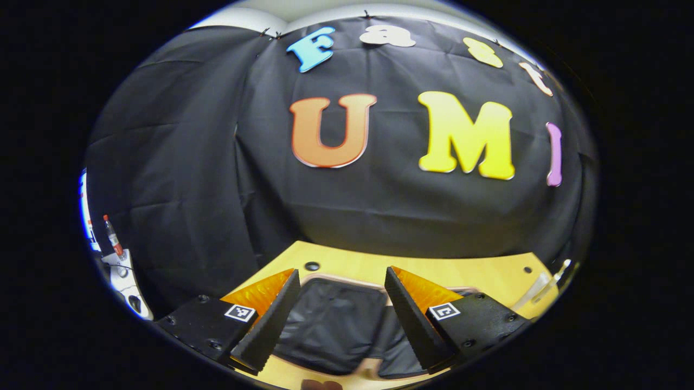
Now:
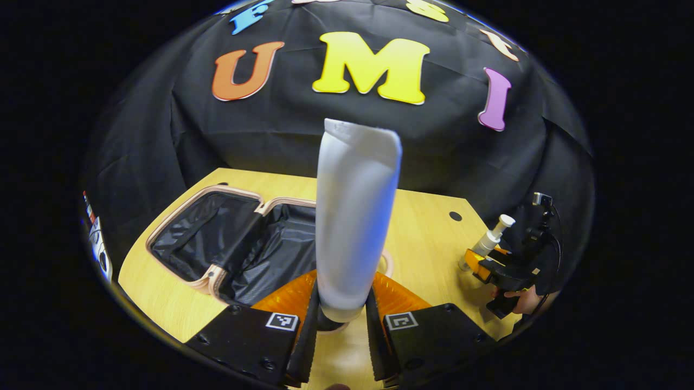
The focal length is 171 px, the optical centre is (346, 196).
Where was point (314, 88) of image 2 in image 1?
[421, 165]
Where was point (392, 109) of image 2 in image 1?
[490, 187]
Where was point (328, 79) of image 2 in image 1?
[435, 155]
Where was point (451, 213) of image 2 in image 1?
[524, 268]
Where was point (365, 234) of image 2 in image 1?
moved
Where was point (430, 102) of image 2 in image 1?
[518, 174]
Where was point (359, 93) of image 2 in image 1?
[464, 172]
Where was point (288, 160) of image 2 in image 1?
[388, 240]
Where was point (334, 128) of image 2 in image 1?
moved
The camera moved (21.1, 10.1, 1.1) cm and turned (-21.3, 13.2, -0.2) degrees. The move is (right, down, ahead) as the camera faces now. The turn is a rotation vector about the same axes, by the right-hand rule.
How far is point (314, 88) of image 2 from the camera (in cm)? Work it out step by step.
In image 1: (421, 165)
Lens distortion: too large to triangulate
Depth by eye ≈ 40.8 cm
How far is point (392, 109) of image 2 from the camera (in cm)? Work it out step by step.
In image 1: (490, 187)
Lens distortion: too large to triangulate
Depth by eye ≈ 43.6 cm
